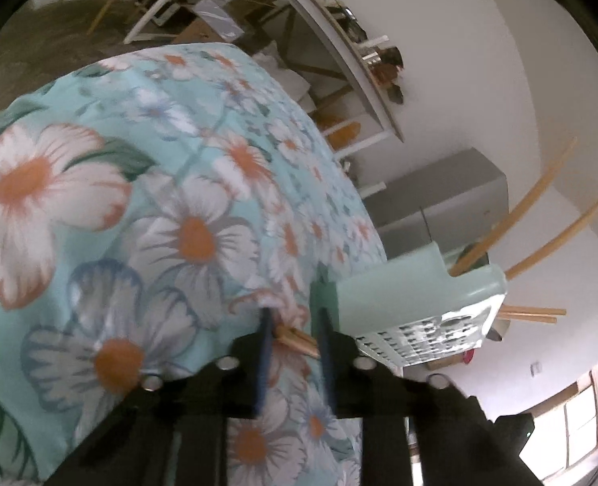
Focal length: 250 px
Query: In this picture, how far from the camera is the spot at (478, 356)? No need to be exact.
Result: 139 cm
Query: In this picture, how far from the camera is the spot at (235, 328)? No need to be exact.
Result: 9 cm
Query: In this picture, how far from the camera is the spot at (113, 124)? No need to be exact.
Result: 7 cm
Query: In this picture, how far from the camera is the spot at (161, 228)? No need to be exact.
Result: 7 cm
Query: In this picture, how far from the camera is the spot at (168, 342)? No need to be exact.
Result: 7 cm
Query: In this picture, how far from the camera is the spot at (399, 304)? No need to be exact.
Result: 15 cm
